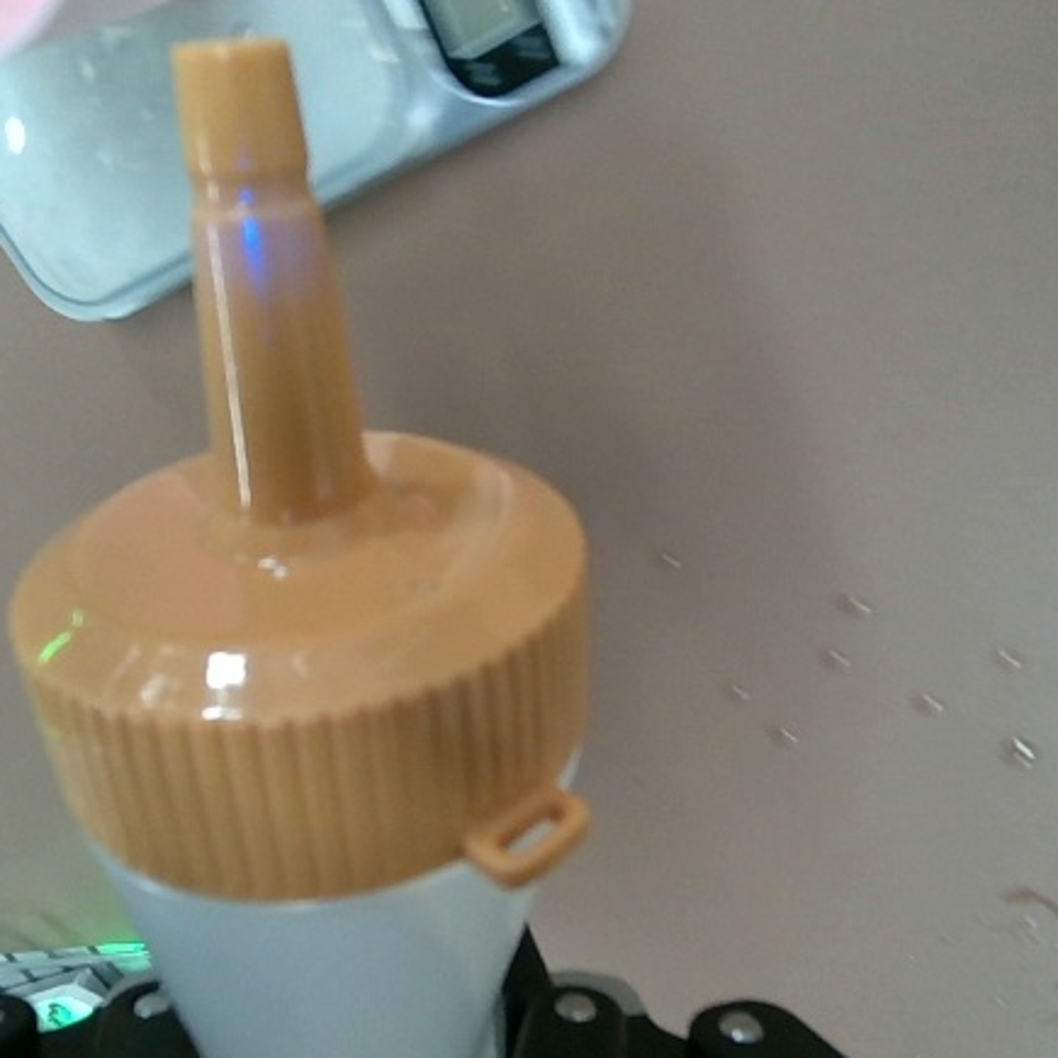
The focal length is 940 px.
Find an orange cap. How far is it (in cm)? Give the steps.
Pixel: (302, 650)
Edge pixels: (293, 85), (300, 895)
Apparent size = √((300 - 293)² + (895 - 85)²) = 810 px
Physical size ≈ 6.4 cm
Depth = focal length × physical size / apparent size = 940 × 6.4 / 810 = 7.4 cm
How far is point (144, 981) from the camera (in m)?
0.118
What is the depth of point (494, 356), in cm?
32.1
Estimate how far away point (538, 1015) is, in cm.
11.5
